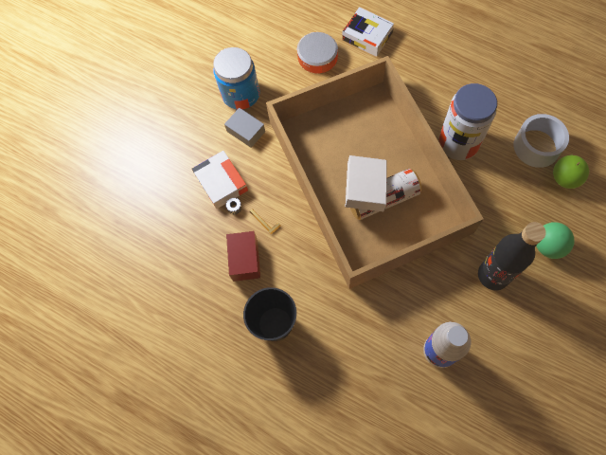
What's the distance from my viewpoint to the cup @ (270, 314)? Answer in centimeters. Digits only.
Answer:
102.1
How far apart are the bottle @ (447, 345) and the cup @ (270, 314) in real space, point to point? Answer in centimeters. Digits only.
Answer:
32.2
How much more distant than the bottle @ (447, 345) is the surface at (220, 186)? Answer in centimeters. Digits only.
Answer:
22.4
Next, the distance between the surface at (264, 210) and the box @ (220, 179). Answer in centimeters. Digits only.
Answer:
10.2
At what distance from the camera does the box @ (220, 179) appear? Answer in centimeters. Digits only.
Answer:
109.1
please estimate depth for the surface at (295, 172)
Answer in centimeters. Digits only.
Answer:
109.0
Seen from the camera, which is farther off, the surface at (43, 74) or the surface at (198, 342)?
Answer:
surface at (43, 74)
